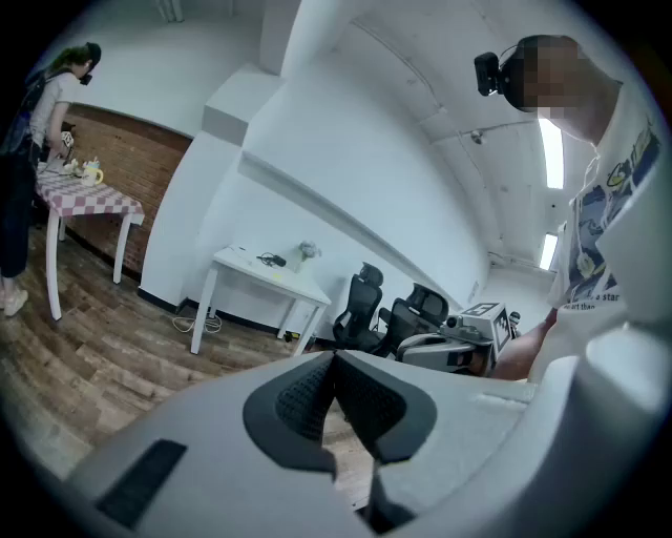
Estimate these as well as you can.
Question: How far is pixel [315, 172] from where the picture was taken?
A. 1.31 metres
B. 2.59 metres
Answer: A

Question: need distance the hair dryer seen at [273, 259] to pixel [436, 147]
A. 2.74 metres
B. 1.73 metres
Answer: A

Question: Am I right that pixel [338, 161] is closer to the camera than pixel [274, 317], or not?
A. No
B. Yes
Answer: B

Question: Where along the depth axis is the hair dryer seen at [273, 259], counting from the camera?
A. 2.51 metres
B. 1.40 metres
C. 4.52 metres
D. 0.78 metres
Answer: B

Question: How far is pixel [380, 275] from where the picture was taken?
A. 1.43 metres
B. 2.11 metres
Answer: A

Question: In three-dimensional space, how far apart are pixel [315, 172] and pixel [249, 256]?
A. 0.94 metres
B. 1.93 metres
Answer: A

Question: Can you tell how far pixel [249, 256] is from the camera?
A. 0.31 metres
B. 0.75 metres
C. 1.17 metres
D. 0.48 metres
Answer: C

